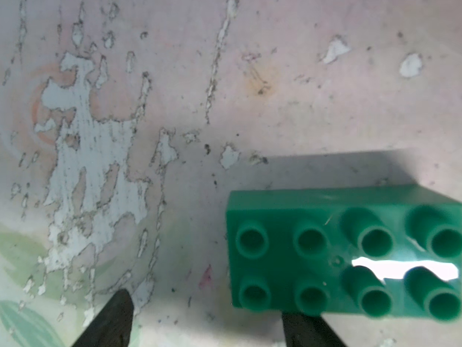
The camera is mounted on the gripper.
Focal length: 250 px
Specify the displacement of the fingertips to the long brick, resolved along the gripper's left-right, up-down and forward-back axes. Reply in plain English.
The move that takes the tool tip to the long brick, in its own frame, is 3.9 cm right, 3.2 cm up and 1.2 cm back.
